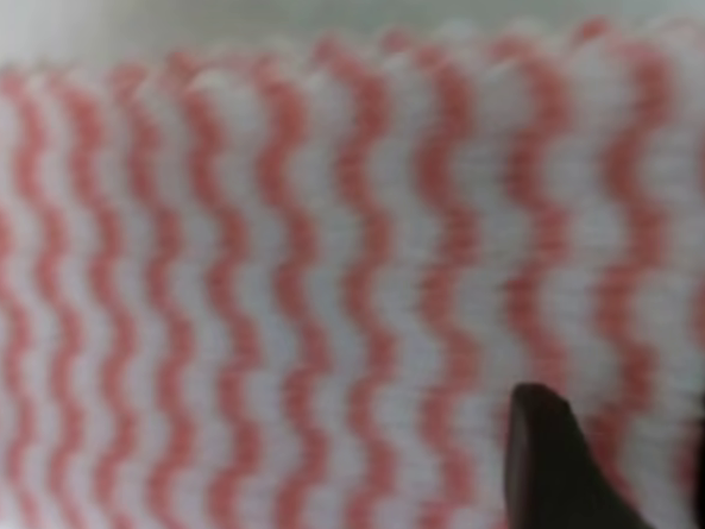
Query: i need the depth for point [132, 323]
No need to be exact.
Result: 6 inches or so.
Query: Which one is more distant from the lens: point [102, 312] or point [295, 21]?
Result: My answer is point [102, 312].
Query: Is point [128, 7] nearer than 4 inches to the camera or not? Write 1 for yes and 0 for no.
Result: 0
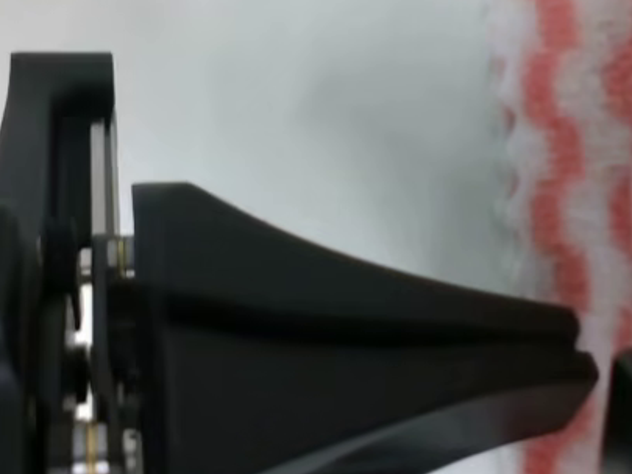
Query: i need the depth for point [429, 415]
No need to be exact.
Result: 4 inches or so.
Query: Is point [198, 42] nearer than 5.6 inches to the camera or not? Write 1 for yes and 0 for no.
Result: 0
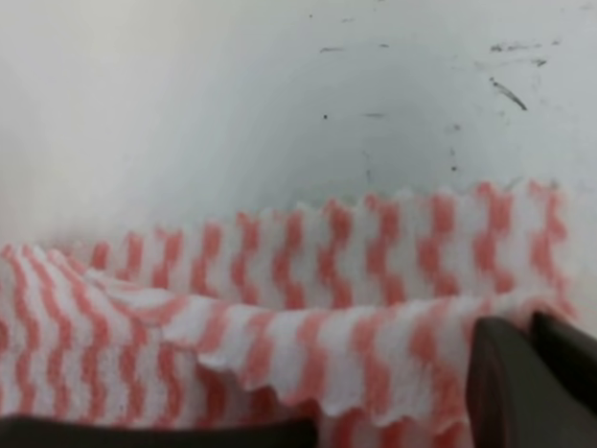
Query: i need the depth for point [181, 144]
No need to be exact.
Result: 8 inches or so.
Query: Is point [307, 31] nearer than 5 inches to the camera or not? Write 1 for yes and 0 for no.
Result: 0
